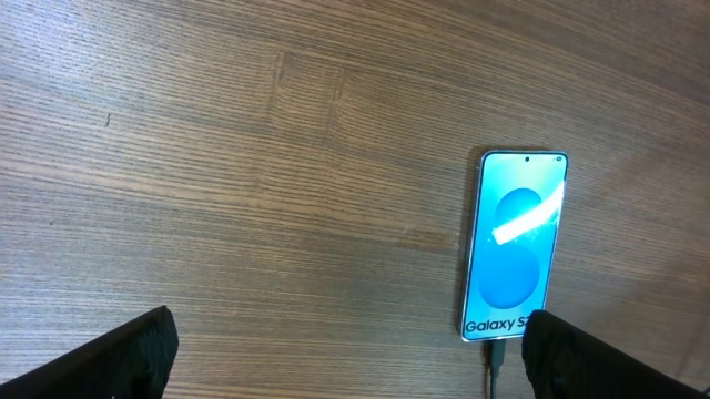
The depth at the phone at (524, 175) is 0.251 m.
Aligning the TCP with the phone at (524, 175) requires a shift to the right.
